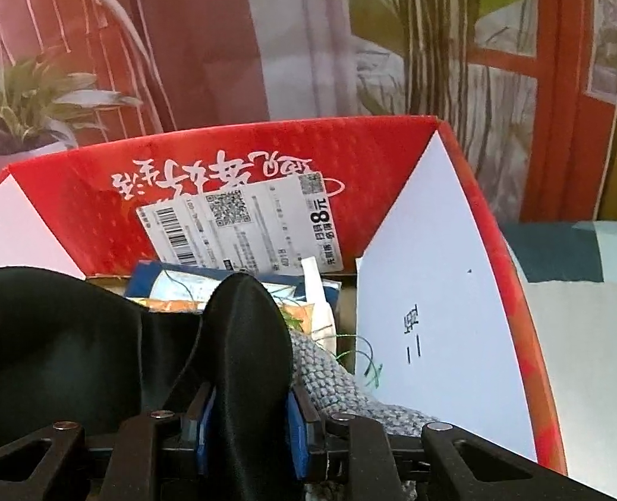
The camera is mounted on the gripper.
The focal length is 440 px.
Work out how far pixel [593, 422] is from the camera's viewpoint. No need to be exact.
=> approx. 0.22m
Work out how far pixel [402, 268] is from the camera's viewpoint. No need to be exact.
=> approx. 0.24m
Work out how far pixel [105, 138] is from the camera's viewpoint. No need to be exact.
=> approx. 0.49m
